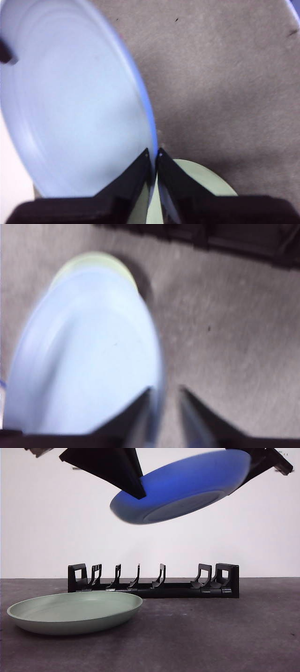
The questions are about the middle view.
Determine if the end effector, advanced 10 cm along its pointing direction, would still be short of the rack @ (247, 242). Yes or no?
yes
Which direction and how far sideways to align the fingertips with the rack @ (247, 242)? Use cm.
right by 10.4 cm
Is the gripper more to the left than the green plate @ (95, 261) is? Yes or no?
no
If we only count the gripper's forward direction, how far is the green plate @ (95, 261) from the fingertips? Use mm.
289 mm
